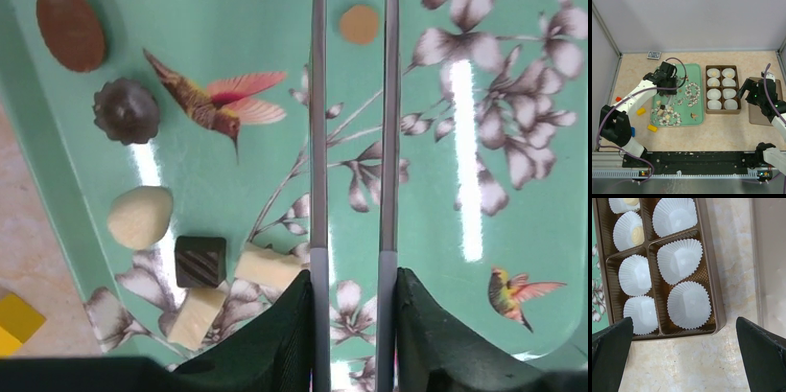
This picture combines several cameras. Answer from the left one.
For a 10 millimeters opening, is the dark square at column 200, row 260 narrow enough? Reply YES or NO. NO
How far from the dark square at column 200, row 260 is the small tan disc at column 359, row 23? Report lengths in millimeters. 147 millimeters
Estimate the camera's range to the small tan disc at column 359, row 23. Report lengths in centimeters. 21.8 centimeters
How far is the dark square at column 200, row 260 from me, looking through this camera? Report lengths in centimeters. 24.1 centimeters
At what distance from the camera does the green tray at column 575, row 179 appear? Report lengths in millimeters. 268 millimeters
